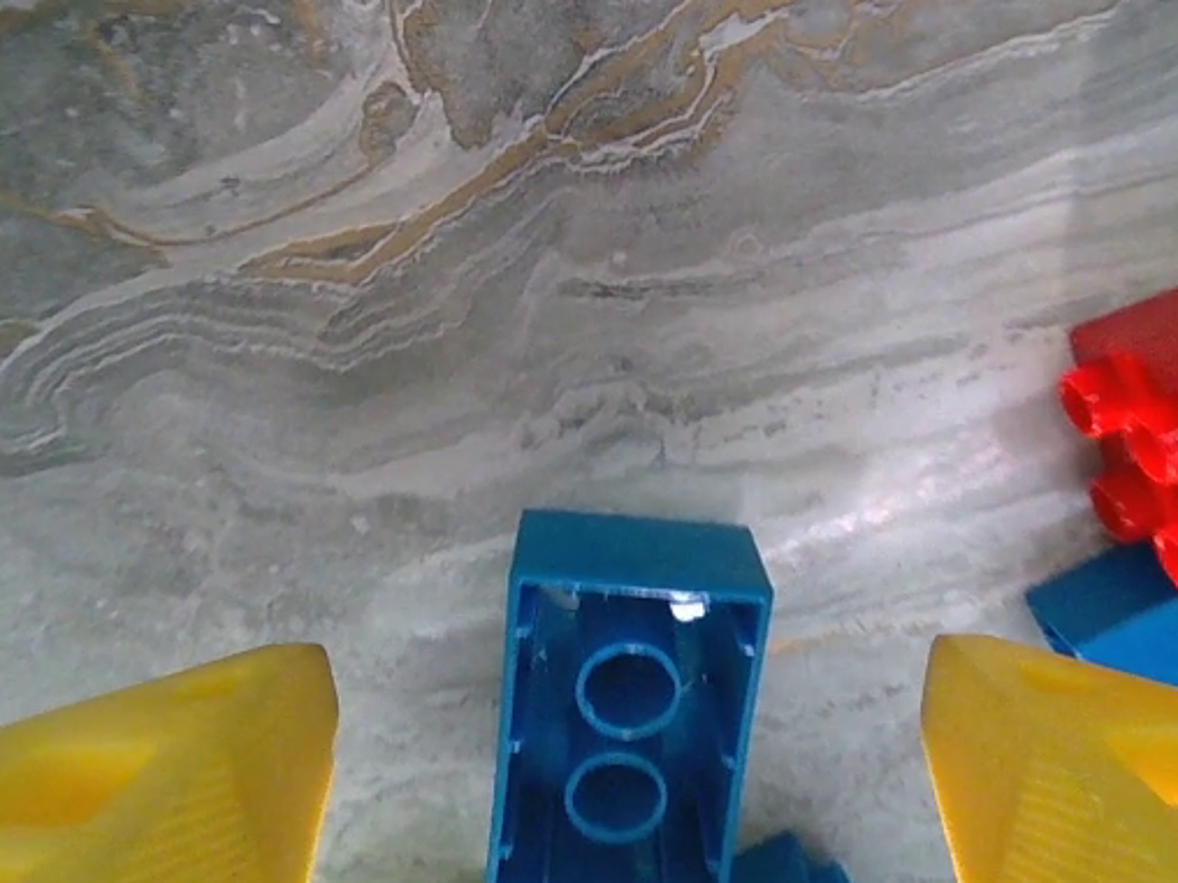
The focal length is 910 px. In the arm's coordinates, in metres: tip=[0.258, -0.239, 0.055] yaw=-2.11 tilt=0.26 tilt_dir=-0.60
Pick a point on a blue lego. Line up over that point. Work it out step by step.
Blue lego: pixel (638, 615)
Going straight down, the gripper lands at: (622, 614)
Gap right in the picture ≈ 0.002 m
Gap up in the picture ≈ -0.001 m
Picture right, in the arm's axes = (cos(yaw), sin(yaw)) = (cos(-2.11), sin(-2.11)) = (-0.513, -0.858)
Picture up, in the arm's axes = (-sin(yaw), cos(yaw)) = (0.858, -0.513)
Move = gap right · picture right + gap up · picture up = 0.002 · (-0.513, -0.858) + (-0.001) · (0.858, -0.513) = (-0.002, -0.001) m
Target = tip + move = (0.258, -0.239) + (-0.002, -0.001) = (0.256, -0.240) m
Distance to move = √((-0.002)² + (-0.001)²) = 0.002 m
Lined up before the move (within 0.02 m)? 0.002 < 0.02, so yes
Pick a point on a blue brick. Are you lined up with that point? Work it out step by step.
Blue brick: pixel (764, 863)
Going straight down, the gripper lands at: (622, 614)
Gap right in the picture ≈ 0.022 m
Gap up in the picture ≈ -0.053 m
Picture right, in the arm's axes = (cos(yaw), sin(yaw)) = (cos(-2.11), sin(-2.11)) = (-0.513, -0.858)
Picture up, in the arm's axes = (-sin(yaw), cos(yaw)) = (0.858, -0.513)
Move = gap right · picture right + gap up · picture up = 0.022 · (-0.513, -0.858) + (-0.053) · (0.858, -0.513) = (-0.057, 0.008) m
Target = tip + move = (0.258, -0.239) + (-0.057, 0.008) = (0.201, -0.231) m
Distance to move = √((-0.057)² + 0.008²) = 0.058 m
Lined up (within 0.02 m)? 0.058 ≥ 0.02, so no
